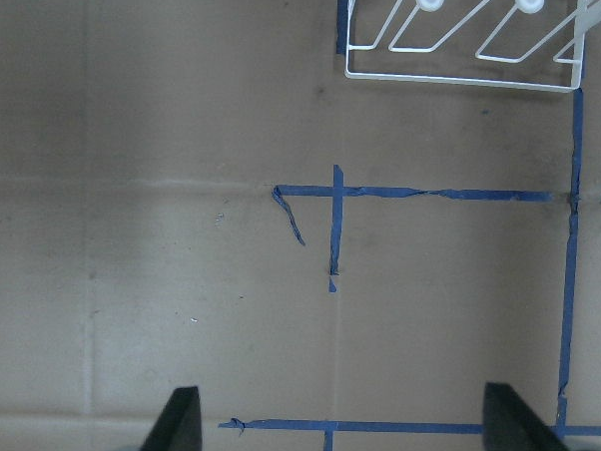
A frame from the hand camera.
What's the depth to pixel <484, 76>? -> approx. 458 millimetres
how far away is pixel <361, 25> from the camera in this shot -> approx. 457 millimetres
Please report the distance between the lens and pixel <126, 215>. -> approx. 466 millimetres
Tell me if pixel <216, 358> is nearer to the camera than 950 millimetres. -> yes
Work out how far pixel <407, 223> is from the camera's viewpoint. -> approx. 465 millimetres
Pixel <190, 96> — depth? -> approx. 461 millimetres
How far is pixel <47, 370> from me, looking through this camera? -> approx. 473 millimetres
